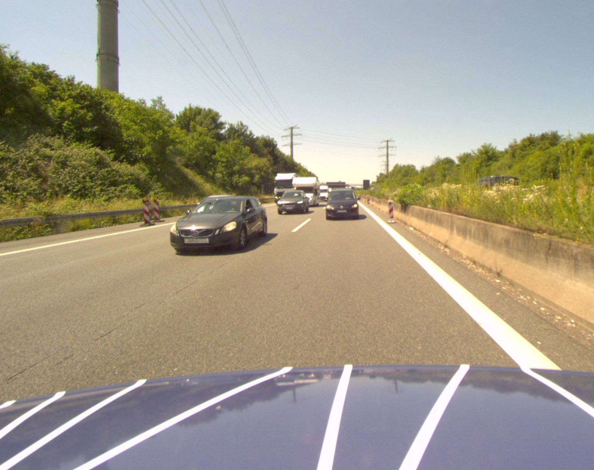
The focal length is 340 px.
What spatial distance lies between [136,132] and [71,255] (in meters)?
27.7

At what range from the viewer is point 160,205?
25723 millimetres

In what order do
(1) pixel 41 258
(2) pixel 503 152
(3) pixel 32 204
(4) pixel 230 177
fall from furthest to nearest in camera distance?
(2) pixel 503 152
(4) pixel 230 177
(3) pixel 32 204
(1) pixel 41 258

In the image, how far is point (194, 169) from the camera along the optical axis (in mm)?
47478

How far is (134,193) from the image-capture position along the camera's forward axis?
2665 centimetres

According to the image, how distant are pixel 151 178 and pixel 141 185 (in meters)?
7.51

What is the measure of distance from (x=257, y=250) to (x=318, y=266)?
306cm

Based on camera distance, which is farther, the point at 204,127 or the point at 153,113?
the point at 204,127

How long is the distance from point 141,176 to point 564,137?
5056 centimetres

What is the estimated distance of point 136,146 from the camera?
111 feet

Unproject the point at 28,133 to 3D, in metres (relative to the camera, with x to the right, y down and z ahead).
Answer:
(-18.34, -7.27, 26.61)

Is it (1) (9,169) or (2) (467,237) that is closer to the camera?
(2) (467,237)

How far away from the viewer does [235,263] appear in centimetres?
867

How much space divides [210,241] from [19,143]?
73.2ft

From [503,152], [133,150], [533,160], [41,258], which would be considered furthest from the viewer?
[503,152]

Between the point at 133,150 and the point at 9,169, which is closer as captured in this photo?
the point at 9,169

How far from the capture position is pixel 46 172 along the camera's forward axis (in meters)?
23.1

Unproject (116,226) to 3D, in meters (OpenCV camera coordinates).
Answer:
(-9.47, -0.61, 20.47)

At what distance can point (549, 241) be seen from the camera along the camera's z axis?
14.3ft

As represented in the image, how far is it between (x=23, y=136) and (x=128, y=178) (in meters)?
6.35

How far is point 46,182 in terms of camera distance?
75.6 ft

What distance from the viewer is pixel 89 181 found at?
24.1 m

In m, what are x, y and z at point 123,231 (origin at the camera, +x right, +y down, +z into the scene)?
(-7.89, -0.30, 17.72)
